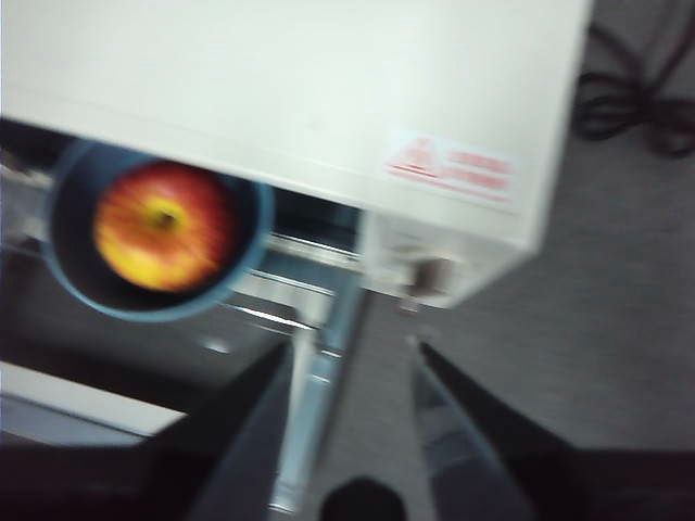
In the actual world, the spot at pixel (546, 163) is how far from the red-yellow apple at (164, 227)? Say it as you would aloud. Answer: Eighteen centimetres.
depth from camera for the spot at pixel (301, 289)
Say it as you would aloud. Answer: Thirty-five centimetres.
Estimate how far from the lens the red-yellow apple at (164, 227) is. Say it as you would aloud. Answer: Twenty-five centimetres.
